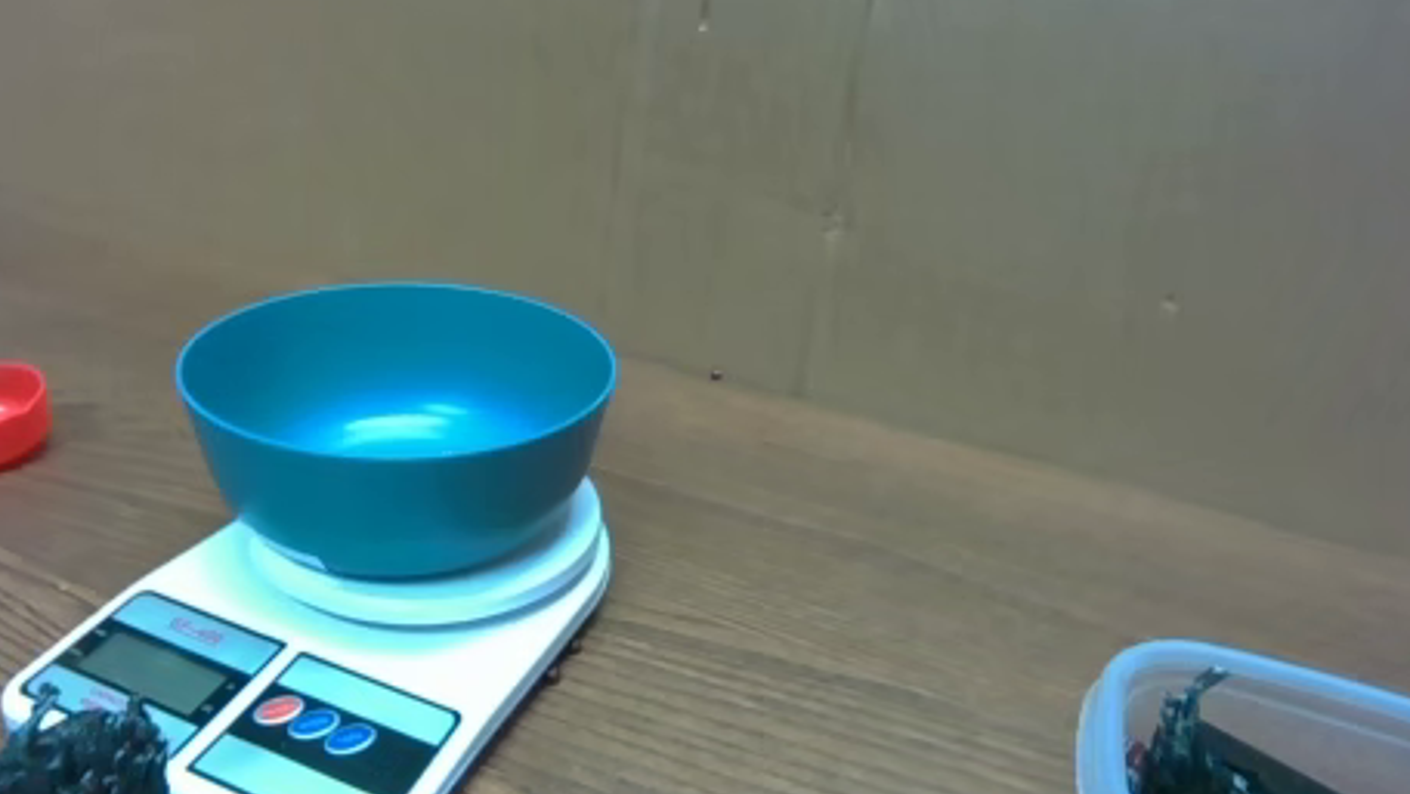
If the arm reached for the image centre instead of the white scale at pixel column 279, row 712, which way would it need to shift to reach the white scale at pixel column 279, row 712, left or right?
left

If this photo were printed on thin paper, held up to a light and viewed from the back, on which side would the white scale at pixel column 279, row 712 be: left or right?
right

